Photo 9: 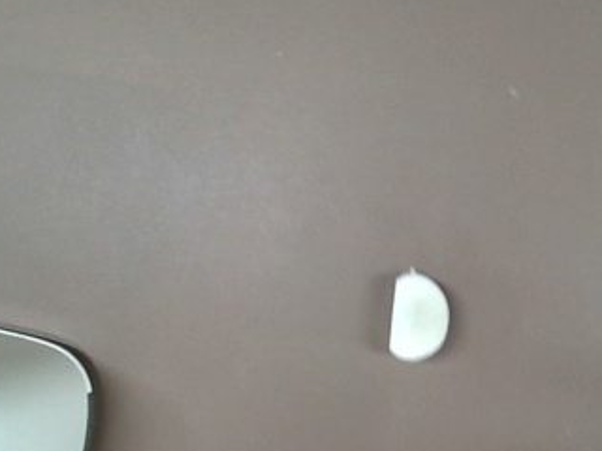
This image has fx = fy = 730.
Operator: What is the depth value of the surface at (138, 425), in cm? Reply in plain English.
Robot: Measured from the camera, the surface at (138, 425) is 58.6 centimetres away.
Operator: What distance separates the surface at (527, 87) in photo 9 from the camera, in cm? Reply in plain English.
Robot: The z-distance from the camera to the surface at (527, 87) in photo 9 is 55.4 centimetres.
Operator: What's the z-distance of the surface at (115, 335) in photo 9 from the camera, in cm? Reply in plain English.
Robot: The distance from the camera to the surface at (115, 335) in photo 9 is 59.4 centimetres.
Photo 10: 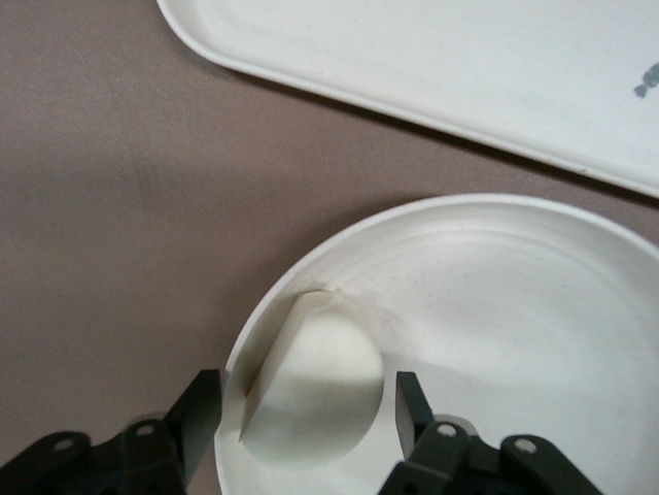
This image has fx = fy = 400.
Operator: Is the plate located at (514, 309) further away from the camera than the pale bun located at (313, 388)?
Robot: Yes.
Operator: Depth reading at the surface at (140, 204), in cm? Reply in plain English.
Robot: The surface at (140, 204) sits 16.2 centimetres from the camera.
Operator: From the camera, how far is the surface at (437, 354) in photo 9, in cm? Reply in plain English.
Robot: The distance between the lens and the surface at (437, 354) in photo 9 is 55.2 centimetres.
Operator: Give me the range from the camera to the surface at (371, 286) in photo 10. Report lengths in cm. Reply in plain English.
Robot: The depth of the surface at (371, 286) in photo 10 is 15.6 centimetres.
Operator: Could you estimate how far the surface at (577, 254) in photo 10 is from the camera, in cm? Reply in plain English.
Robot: The estimated depth of the surface at (577, 254) in photo 10 from the camera is 14.8 centimetres.
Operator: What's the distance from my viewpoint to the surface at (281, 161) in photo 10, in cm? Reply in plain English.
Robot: The camera sees the surface at (281, 161) in photo 10 at a depth of 16.0 centimetres.
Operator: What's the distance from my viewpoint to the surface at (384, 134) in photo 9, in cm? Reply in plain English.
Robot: Looking through the camera, the surface at (384, 134) in photo 9 is about 56.9 centimetres away.
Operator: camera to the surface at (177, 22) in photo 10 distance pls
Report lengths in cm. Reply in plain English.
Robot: The distance between the lens and the surface at (177, 22) in photo 10 is 14.2 centimetres.
